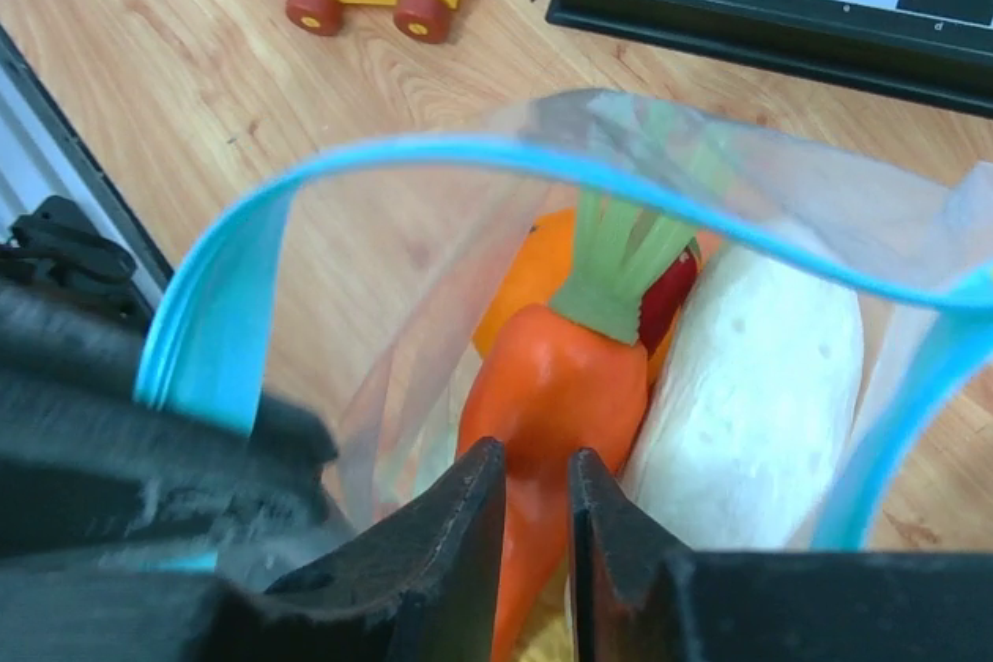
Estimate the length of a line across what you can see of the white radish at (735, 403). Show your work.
True size: about 4.5 cm
Opposite edges: (661, 377), (845, 442)
Size in the image = sqrt((845 - 661)^2 + (442 - 377)^2) = 195 px
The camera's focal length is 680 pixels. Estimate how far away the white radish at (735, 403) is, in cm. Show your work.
Depth = focal length * true size / size in the image = 680 * 4.5 / 195 = 15.7 cm
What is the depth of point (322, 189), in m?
0.363
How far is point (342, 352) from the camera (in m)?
0.352
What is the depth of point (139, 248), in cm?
38.8
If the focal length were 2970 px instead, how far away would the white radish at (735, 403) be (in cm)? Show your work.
Depth = focal length * true size / size in the image = 2970 * 4.5 / 195 = 68.5 cm
